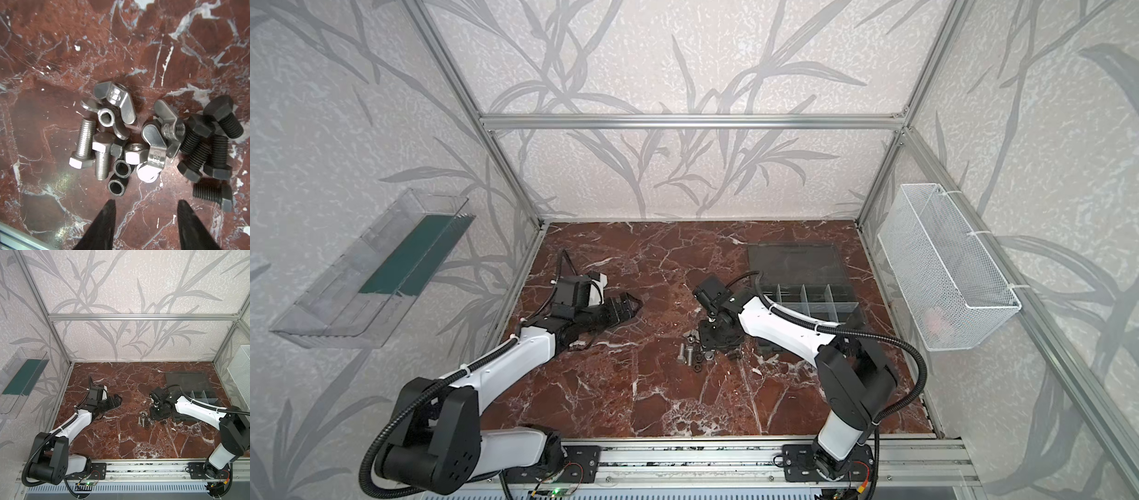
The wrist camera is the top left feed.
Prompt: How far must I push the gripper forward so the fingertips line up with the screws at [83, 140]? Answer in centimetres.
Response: It's 6.5 cm.

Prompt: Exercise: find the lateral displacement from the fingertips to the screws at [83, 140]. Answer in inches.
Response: That's 2.7 in to the left.

